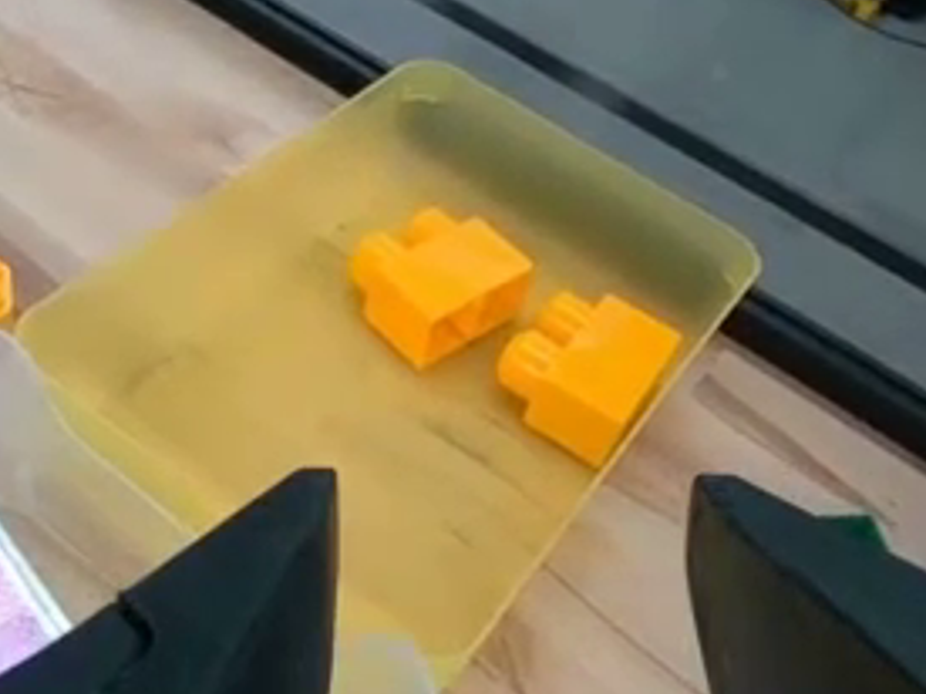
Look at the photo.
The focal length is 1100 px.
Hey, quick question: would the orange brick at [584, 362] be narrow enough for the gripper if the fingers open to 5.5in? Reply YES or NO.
YES
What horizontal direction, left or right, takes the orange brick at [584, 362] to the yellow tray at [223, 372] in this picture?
left
